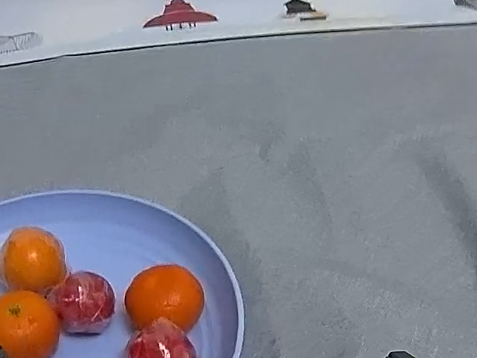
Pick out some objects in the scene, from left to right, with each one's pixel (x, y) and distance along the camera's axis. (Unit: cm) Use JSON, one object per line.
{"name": "red plastic-wrapped fruit", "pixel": [84, 302], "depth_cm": 27.1}
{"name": "orange fruit", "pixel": [172, 293], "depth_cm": 27.2}

